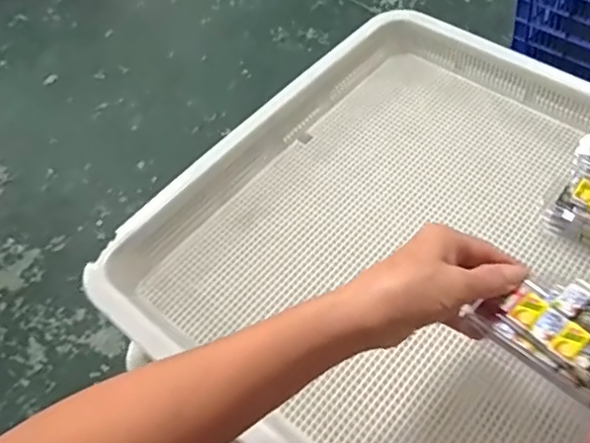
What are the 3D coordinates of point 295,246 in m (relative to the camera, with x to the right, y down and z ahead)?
(0.005, 0.029, 0.687)

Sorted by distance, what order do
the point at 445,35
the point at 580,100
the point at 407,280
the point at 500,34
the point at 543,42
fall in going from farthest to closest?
1. the point at 500,34
2. the point at 543,42
3. the point at 445,35
4. the point at 580,100
5. the point at 407,280

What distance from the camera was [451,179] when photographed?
0.66 m

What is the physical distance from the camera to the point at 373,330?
0.35 m

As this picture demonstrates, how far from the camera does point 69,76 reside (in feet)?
6.48

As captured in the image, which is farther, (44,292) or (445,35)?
(44,292)

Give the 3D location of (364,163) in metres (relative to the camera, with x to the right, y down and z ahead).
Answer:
(0.086, -0.069, 0.685)

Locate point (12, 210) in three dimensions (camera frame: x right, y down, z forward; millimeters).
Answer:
(-697, -33, 1675)

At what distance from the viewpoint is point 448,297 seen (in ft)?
1.13

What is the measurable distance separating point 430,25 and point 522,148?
0.20 metres

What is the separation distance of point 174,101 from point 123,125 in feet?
0.51

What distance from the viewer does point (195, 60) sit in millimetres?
1887

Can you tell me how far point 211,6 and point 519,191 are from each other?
163.9 centimetres

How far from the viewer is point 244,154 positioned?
25.96 inches

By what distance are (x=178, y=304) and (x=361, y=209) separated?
0.23m

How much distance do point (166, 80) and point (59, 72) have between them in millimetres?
368

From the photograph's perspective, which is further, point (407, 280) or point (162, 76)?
point (162, 76)

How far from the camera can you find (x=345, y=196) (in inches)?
27.08

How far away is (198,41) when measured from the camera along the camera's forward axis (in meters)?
1.93

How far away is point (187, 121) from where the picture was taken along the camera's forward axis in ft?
5.70

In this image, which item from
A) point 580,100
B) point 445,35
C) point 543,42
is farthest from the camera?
point 543,42

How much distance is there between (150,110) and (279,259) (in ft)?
4.04

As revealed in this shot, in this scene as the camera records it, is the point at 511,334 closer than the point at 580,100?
Yes
